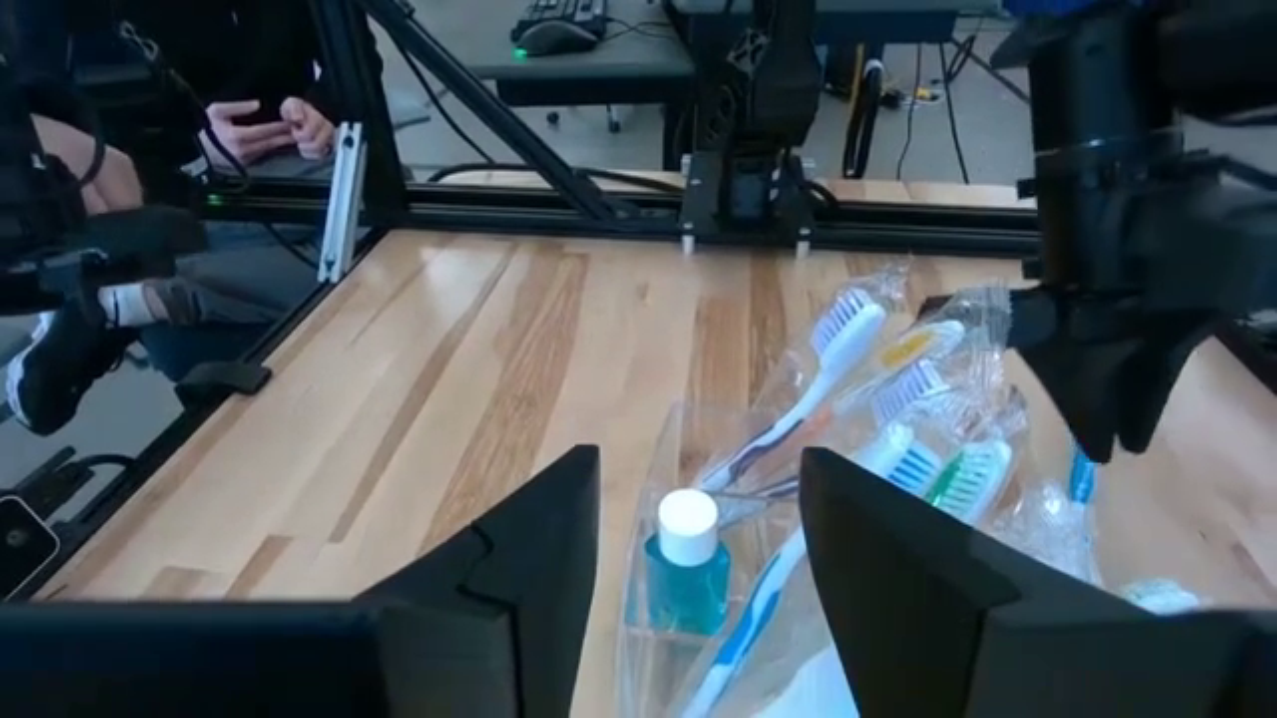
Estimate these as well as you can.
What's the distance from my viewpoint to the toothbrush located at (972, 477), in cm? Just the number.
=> 16.9
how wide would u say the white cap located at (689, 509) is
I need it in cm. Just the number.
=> 2.2
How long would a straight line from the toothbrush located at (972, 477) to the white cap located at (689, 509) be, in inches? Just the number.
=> 4.2
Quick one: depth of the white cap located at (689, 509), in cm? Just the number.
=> 24.6
